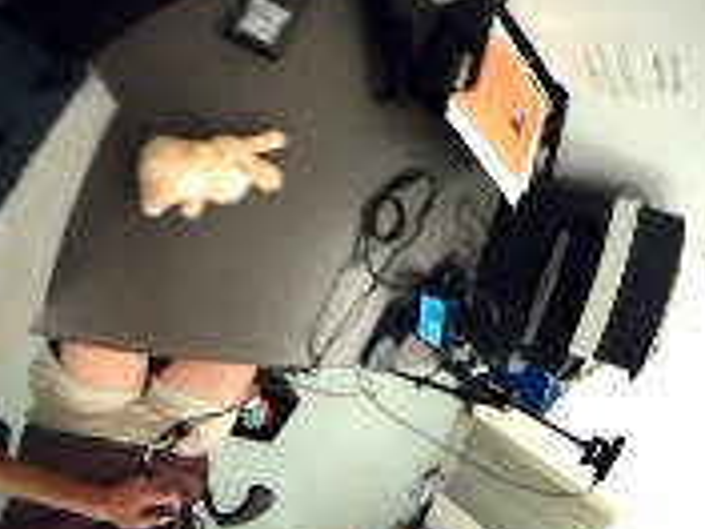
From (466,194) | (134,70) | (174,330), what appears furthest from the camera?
(466,194)

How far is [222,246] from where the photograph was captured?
0.411 meters

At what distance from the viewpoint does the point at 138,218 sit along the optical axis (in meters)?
0.334

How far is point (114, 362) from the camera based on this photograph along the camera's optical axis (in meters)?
0.439

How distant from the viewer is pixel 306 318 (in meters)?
0.521

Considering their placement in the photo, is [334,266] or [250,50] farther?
[334,266]

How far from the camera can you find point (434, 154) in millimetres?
589

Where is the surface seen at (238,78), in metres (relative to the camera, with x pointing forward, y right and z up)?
(0.357, -0.159, 0.255)

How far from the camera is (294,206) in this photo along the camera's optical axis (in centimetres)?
45.9

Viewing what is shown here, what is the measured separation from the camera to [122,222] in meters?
0.323

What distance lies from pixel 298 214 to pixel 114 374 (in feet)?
1.454

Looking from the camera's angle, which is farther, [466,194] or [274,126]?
[466,194]

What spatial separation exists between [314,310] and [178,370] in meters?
0.310

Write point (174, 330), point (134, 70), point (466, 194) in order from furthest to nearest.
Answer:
point (466, 194) → point (174, 330) → point (134, 70)

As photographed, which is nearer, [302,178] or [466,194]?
[302,178]

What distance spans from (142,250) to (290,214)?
8.66 inches

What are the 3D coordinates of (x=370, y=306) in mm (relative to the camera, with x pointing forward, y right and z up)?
(591, 35, -83)

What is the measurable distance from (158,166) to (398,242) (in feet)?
1.451

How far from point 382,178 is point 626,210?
83.4cm

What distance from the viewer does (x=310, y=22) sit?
15.13 inches

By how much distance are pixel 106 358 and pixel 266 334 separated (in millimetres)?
303

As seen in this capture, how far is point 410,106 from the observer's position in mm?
528

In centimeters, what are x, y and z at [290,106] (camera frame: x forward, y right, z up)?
(41.1, -9.3, 23.5)
